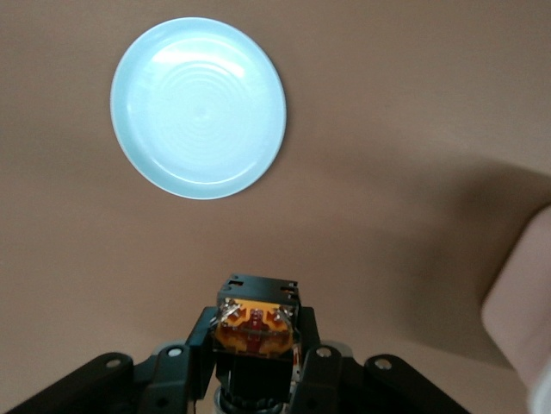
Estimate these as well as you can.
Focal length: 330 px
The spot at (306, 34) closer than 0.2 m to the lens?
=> no
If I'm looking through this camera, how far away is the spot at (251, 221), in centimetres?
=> Somewhere near 40.3 cm.
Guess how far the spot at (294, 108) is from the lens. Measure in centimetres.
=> 36.3 cm from the camera.
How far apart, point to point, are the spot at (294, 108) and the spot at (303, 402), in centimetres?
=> Around 32.1 cm, point to point.
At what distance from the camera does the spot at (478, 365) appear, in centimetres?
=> I'd estimate 45.9 cm.
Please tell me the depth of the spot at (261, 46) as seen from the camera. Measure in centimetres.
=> That's 34.5 cm.
